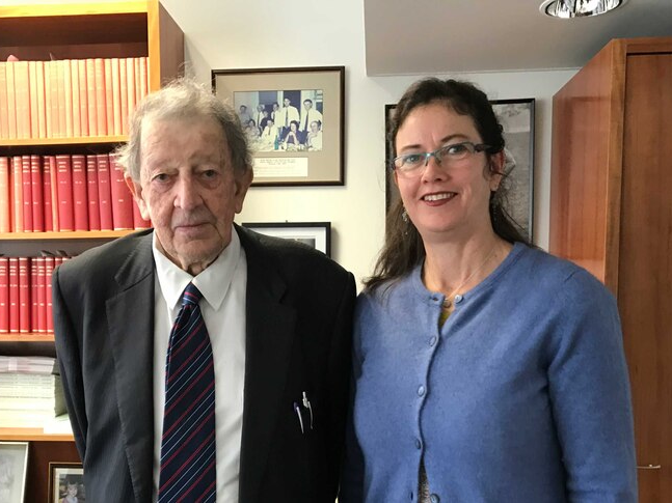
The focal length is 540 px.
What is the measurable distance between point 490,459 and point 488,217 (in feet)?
1.47

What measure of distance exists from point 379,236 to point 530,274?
47.2 inches

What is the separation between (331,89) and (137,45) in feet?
2.53

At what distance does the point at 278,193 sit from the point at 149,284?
1072 mm

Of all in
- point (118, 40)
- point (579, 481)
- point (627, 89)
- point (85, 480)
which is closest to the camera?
point (579, 481)

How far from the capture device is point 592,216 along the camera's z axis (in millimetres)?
1705

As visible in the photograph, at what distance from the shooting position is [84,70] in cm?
179

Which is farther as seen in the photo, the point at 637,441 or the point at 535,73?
the point at 535,73

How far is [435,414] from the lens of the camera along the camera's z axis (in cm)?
97

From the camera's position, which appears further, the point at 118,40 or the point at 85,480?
the point at 118,40

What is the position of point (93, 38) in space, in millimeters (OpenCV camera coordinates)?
(-917, -807, 1984)

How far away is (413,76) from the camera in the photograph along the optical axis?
214cm

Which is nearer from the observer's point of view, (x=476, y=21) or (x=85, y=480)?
(x=85, y=480)

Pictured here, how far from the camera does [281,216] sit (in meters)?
2.14

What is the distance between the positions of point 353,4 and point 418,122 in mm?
1289

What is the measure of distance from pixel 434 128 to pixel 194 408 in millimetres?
709

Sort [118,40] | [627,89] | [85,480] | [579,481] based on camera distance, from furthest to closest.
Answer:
[118,40]
[627,89]
[85,480]
[579,481]

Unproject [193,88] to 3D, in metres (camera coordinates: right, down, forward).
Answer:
(-0.30, -0.34, 1.12)

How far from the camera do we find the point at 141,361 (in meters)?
1.06

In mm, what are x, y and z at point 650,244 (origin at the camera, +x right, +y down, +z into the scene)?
(896, -21, 1603)

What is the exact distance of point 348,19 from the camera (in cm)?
210

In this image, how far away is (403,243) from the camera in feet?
4.07

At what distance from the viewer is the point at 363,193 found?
7.08 feet
